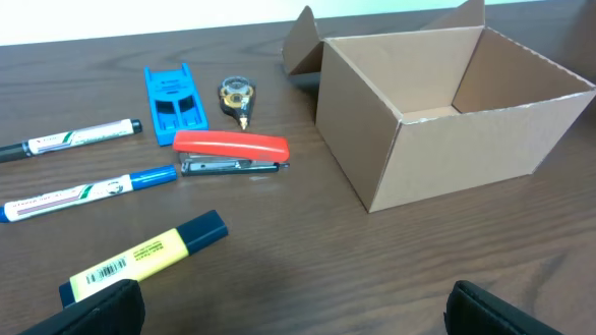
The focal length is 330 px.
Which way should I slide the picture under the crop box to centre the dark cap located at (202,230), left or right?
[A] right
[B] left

A

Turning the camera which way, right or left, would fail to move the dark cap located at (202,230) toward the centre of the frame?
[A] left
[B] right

B

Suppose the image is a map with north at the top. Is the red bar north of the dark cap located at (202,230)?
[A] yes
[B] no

A

